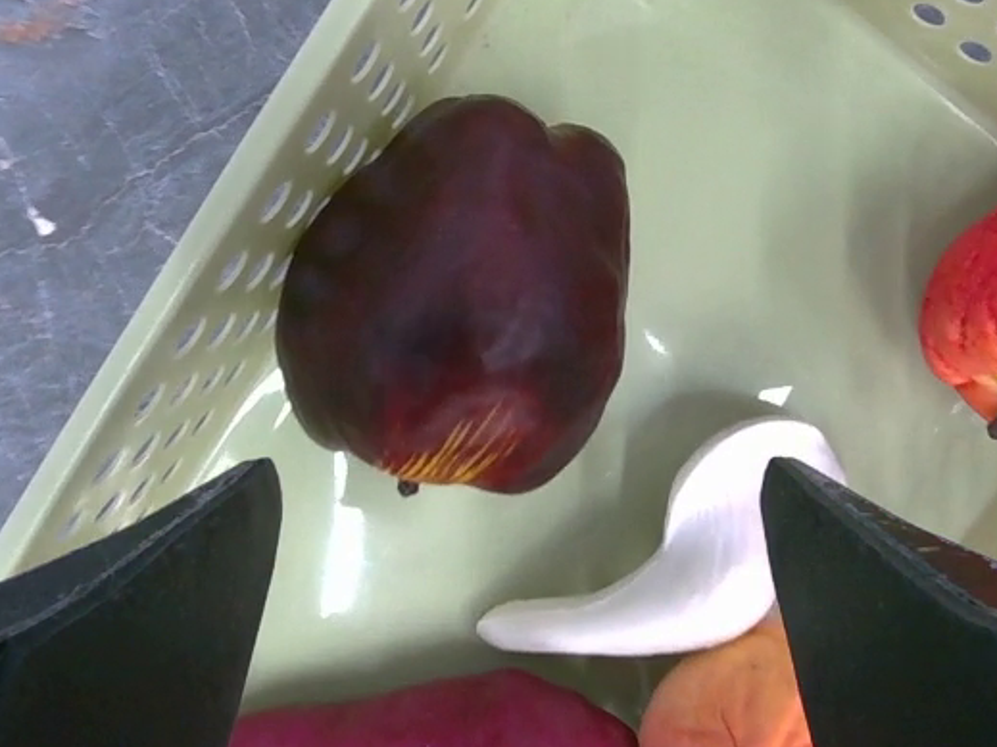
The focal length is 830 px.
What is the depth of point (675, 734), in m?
0.19
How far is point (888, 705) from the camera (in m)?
0.10
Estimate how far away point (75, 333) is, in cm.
21.9
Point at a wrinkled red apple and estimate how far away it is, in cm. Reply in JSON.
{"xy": [454, 292], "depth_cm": 15.1}
